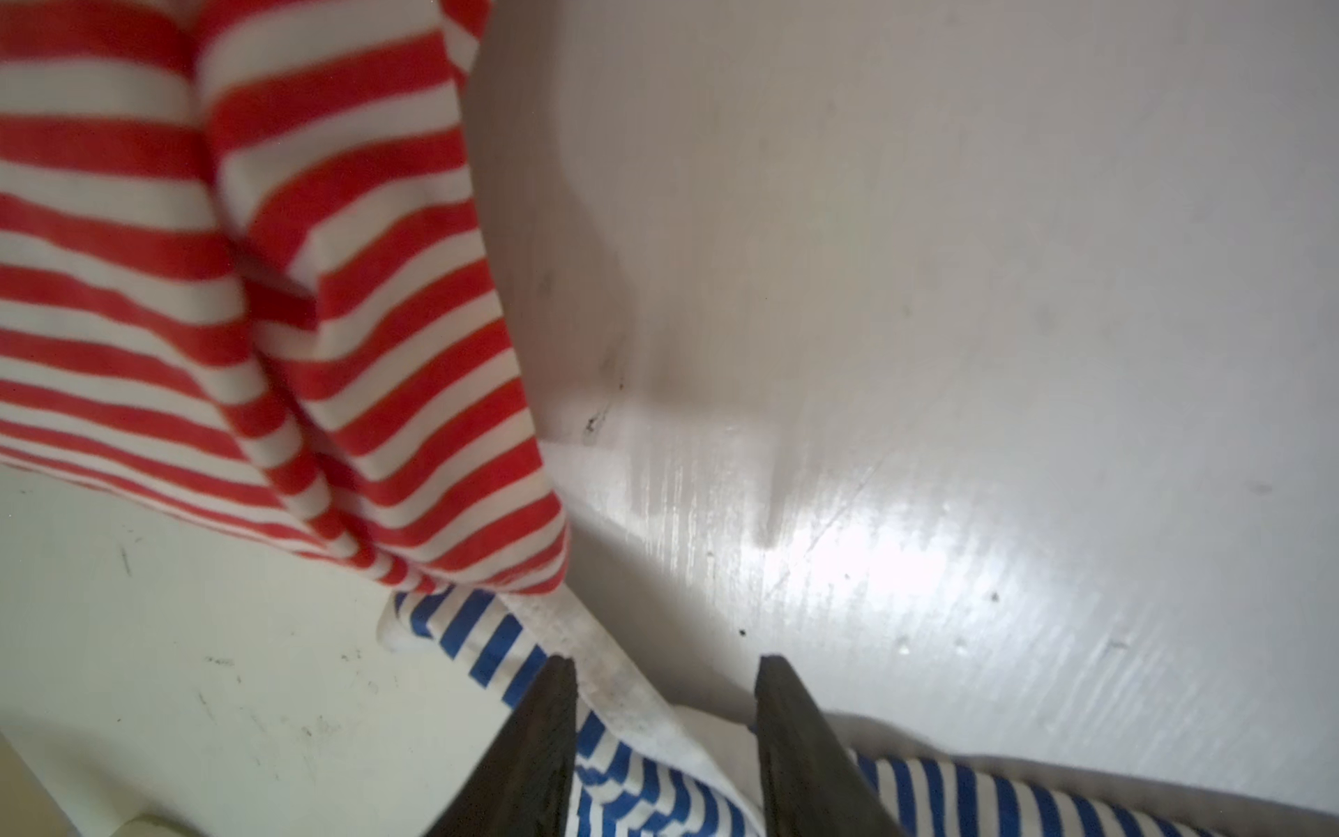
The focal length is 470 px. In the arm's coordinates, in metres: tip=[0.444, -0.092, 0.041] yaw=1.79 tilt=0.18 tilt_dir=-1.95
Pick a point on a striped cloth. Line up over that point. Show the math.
Striped cloth: pixel (258, 361)
Where the gripper would land: (680, 582)
Error right in the image ≈ -0.050 m
Error up in the image ≈ 0.065 m
Image right, in the arm's axes = (cos(yaw), sin(yaw)) = (cos(1.79), sin(1.79)) = (-0.217, 0.976)
Image up, in the arm's axes = (-sin(yaw), cos(yaw)) = (-0.976, -0.217)
Move = error right × image right + error up × image up = -0.050 × (-0.217, 0.976) + 0.065 × (-0.976, -0.217) = (-0.053, -0.063) m
Target = tip + move = (0.444, -0.092) + (-0.053, -0.063) = (0.391, -0.155) m
Length of the move = √((-0.053)² + (-0.063)²) = 0.082 m
Lined up already (within 0.02 m)? 0.082 ≥ 0.02, so no
